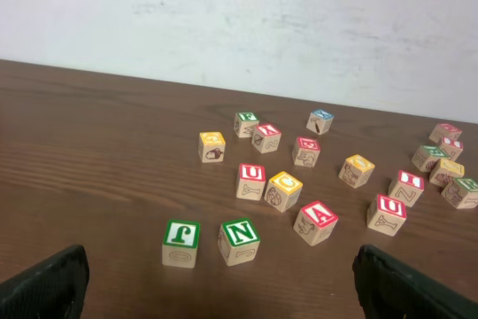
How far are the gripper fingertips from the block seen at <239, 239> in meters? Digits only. 0.169
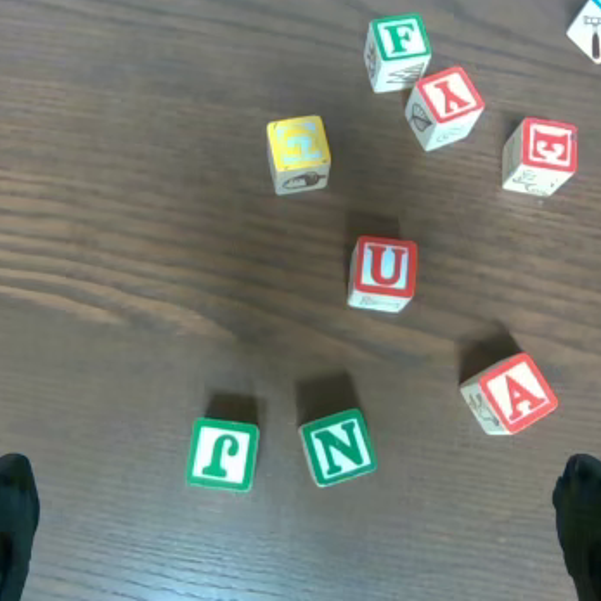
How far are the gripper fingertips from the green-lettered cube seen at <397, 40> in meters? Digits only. 0.294
